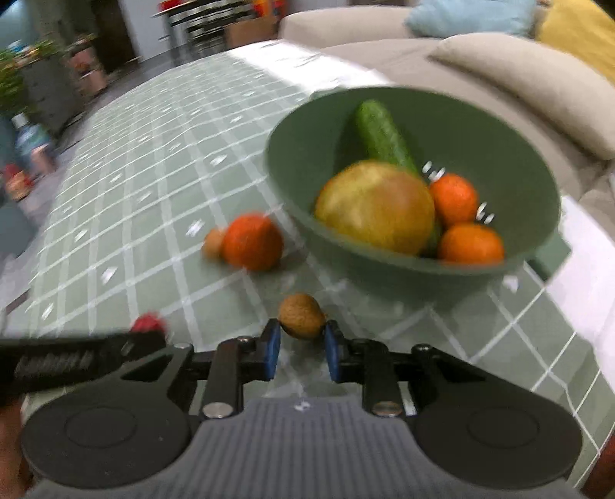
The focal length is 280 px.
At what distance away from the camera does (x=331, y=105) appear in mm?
213

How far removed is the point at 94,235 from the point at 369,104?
316 mm

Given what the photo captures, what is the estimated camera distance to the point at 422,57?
0.485 metres

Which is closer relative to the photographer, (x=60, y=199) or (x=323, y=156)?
(x=323, y=156)

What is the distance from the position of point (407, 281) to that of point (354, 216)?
0.038m

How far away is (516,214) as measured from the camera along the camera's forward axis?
16.9 centimetres

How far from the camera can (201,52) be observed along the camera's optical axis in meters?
2.670

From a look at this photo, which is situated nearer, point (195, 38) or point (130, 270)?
point (130, 270)

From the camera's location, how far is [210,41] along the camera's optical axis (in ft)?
7.780

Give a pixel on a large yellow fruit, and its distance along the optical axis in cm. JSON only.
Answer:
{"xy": [374, 207], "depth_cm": 12.7}

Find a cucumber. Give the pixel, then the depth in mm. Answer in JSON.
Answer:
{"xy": [382, 138], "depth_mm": 197}

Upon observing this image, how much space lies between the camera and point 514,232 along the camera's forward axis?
0.546ft

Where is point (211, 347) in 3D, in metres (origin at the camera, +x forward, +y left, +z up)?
(0.179, 0.061, -0.059)

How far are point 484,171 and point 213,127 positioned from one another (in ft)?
1.130

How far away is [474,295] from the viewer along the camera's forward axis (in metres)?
0.176

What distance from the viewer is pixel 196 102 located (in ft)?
1.481

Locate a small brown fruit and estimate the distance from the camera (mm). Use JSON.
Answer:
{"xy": [301, 315], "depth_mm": 138}

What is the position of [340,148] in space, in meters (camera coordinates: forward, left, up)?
(0.238, -0.032, 0.096)

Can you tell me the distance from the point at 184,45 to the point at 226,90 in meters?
3.927

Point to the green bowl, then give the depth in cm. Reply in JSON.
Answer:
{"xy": [384, 264], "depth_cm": 11.1}

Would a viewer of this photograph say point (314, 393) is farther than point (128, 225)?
No
